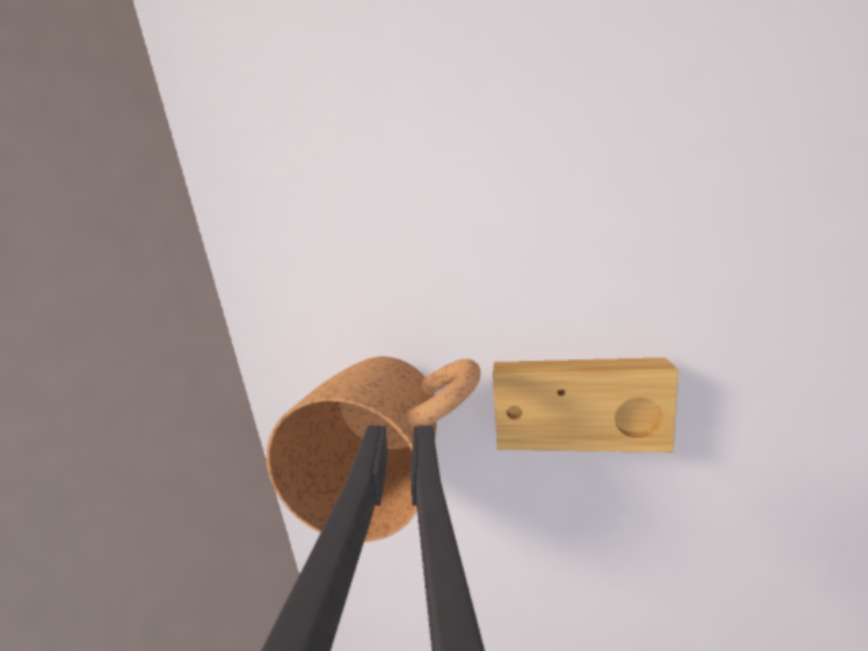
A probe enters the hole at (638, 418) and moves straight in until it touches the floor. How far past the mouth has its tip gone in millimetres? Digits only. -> 6
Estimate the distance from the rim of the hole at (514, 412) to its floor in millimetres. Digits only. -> 6
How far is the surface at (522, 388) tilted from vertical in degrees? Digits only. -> 90
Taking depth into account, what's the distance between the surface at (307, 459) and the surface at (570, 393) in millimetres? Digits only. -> 142
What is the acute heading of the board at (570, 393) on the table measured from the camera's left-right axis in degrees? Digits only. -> 6
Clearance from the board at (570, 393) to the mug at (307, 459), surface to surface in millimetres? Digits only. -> 12
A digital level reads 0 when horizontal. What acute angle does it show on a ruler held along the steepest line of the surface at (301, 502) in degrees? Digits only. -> 89
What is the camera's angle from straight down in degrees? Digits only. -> 19
